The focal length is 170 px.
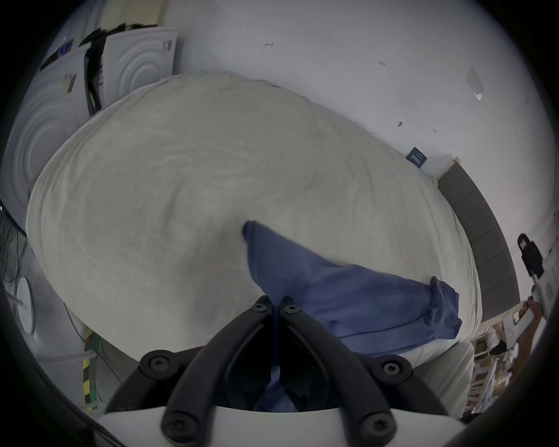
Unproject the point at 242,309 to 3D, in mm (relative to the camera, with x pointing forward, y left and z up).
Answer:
(177, 44, -101)

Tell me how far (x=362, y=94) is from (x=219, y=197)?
109.7 centimetres

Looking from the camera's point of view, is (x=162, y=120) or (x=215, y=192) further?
(x=162, y=120)

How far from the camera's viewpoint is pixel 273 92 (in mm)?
648

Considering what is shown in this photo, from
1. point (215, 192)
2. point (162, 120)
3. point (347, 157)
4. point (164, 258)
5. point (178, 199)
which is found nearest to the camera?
point (164, 258)

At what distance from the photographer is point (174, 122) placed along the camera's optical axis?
303 millimetres

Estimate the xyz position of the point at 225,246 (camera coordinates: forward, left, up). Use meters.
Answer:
(0.209, 0.071, -0.030)

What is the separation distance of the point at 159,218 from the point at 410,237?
1.890 ft

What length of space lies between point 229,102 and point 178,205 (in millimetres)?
440

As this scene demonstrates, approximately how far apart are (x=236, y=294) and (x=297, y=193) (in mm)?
204

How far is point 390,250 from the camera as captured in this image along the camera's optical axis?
0.32 meters

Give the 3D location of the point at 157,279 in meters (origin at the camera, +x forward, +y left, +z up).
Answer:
(0.157, 0.147, -0.066)

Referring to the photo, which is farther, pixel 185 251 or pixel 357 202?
pixel 357 202

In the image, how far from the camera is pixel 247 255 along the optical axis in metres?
0.21

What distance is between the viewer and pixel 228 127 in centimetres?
34.7

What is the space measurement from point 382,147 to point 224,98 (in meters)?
0.83

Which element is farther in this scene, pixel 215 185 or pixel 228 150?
pixel 228 150

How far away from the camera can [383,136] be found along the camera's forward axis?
913 millimetres

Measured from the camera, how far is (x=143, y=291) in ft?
0.47

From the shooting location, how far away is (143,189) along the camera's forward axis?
0.668 ft

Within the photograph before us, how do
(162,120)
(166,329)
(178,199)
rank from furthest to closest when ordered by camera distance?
(162,120), (178,199), (166,329)

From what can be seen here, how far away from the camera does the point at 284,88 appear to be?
0.81 m

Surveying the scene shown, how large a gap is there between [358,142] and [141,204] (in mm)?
762
